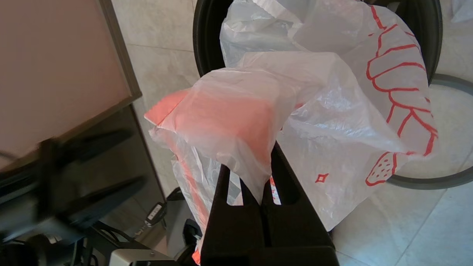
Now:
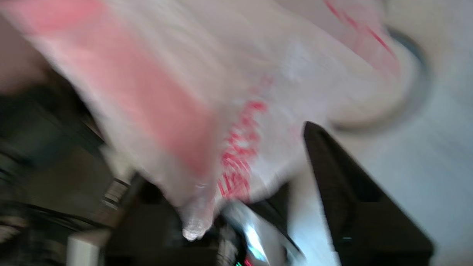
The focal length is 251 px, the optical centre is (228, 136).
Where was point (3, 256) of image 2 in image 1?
[62, 257]
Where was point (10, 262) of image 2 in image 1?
[67, 263]
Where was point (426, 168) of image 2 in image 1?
out of view
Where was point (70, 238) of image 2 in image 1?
[112, 253]
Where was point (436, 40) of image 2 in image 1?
out of view
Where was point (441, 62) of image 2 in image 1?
out of view
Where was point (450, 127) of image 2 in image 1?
out of view
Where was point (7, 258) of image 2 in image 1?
[64, 259]
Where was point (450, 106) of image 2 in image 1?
out of view
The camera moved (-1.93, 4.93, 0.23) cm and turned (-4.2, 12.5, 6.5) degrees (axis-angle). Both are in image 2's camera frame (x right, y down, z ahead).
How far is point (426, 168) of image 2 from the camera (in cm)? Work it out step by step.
In image 1: out of view, so can't triangulate
Depth: about 60.7 cm
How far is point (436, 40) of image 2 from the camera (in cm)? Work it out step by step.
In image 1: out of view, so can't triangulate
Depth: about 45.6 cm
